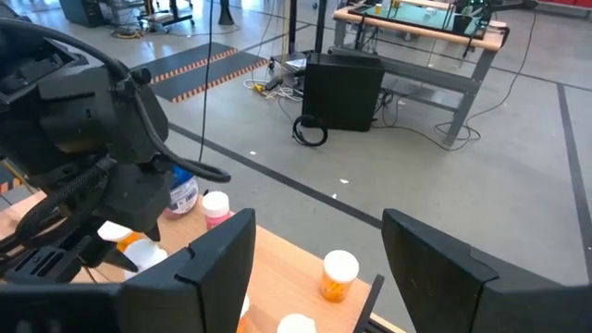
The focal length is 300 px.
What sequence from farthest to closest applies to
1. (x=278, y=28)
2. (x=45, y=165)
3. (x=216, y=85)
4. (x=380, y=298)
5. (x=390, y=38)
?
(x=278, y=28) > (x=216, y=85) > (x=390, y=38) > (x=380, y=298) > (x=45, y=165)

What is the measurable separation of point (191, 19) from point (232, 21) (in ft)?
2.191

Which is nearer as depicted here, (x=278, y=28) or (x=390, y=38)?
(x=390, y=38)

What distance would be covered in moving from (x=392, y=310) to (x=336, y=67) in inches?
64.38

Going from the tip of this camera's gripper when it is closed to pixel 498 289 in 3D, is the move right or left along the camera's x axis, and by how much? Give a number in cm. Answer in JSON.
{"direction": "right", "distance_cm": 2.8}

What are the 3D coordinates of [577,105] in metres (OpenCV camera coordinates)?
(3.092, -0.679, 3.252)

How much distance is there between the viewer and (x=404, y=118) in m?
2.795

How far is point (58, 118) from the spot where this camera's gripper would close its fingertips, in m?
0.213

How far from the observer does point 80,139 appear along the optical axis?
8.53 inches

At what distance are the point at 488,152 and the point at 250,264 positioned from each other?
2891mm

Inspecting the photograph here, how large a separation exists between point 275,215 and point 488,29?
76.69 inches

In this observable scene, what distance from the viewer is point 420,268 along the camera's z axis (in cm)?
8.1

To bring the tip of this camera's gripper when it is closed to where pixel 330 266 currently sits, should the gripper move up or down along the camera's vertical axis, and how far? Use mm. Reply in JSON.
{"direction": "down", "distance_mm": 109}

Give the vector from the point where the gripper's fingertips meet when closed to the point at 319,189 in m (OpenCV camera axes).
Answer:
(0.164, 0.122, 1.923)

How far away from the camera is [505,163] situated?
2.367m

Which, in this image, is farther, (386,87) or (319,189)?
(386,87)

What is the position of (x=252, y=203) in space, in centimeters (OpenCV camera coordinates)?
(-25.6, 21.9, 190.7)

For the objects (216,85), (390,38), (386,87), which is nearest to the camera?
(386,87)

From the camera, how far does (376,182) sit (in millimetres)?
2111

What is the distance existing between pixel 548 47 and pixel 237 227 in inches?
248.29

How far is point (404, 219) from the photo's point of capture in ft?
0.311

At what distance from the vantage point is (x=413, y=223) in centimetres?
9.2

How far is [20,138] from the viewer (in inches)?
8.81

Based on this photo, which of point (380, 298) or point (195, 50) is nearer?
point (380, 298)

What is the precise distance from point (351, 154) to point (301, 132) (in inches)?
18.05

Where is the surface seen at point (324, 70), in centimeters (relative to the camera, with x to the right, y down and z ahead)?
(22.8, -72.8, 224.9)

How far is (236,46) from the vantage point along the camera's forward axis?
4.117 meters
